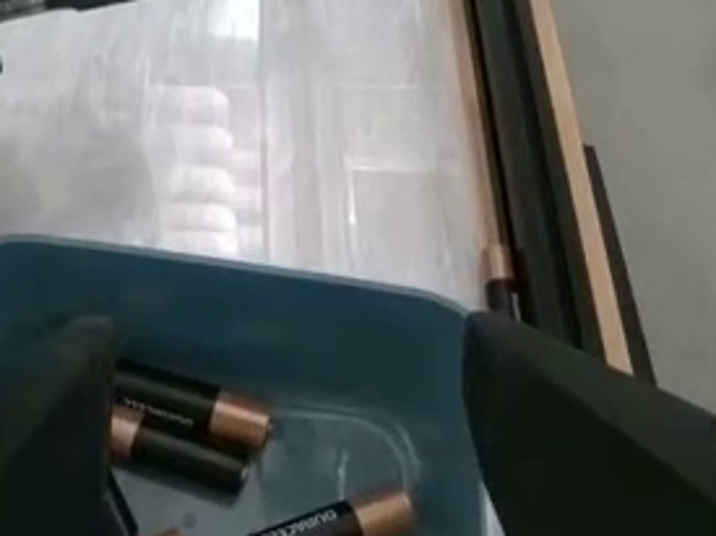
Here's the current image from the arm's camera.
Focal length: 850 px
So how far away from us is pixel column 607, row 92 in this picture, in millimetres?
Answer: 1564 mm
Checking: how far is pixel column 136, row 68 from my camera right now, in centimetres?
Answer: 33 cm
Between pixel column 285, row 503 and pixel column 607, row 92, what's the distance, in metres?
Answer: 1.44 m
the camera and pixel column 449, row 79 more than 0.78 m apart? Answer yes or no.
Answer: No
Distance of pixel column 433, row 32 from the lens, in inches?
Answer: 14 in
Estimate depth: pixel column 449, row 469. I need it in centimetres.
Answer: 25 cm
